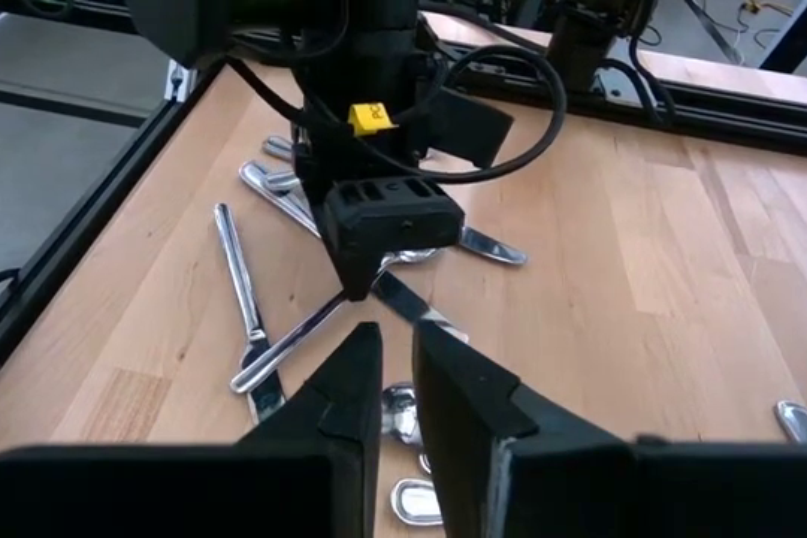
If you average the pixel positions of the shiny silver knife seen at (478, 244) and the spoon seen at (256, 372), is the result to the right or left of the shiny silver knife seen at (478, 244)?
Left.
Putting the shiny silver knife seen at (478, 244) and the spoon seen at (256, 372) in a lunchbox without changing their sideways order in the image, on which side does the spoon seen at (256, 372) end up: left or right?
Left.
